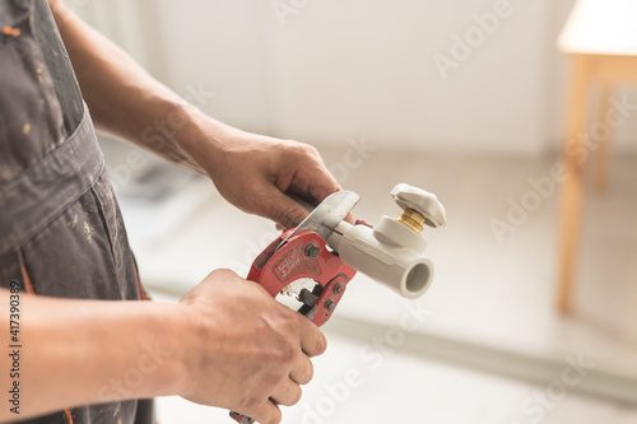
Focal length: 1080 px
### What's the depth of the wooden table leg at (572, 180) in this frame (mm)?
2834

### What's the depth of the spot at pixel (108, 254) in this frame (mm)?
1465

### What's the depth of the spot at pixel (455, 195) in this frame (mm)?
3454

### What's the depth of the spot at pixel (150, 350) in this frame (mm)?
1270

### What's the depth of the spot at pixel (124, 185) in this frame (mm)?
3794

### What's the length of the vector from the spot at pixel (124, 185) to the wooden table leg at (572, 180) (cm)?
165.7

